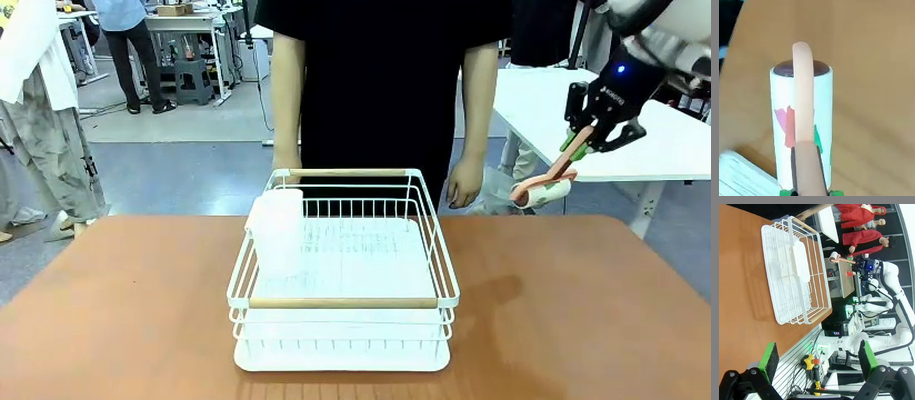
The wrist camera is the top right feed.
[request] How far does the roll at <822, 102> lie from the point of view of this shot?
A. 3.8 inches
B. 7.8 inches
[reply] B
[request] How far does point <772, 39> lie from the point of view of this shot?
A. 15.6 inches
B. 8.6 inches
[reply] A
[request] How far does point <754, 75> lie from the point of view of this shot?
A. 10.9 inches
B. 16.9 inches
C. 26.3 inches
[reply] B
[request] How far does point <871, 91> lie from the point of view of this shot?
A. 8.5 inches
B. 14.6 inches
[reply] B
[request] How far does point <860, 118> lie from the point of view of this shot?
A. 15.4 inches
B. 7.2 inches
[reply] A
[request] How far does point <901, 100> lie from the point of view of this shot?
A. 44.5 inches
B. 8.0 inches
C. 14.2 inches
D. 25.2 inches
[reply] C
